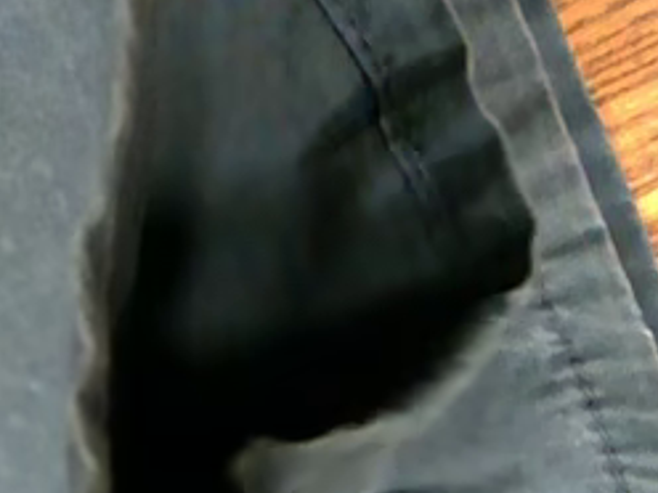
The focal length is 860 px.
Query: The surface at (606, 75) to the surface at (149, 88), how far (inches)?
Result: 2.2 in
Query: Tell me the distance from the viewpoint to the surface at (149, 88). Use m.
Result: 0.113 m
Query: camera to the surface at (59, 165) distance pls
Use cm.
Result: 11.7 cm
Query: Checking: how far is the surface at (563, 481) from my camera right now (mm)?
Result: 128 mm
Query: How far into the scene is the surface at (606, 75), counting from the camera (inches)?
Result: 4.5 in
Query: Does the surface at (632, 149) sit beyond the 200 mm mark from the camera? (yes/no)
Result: no
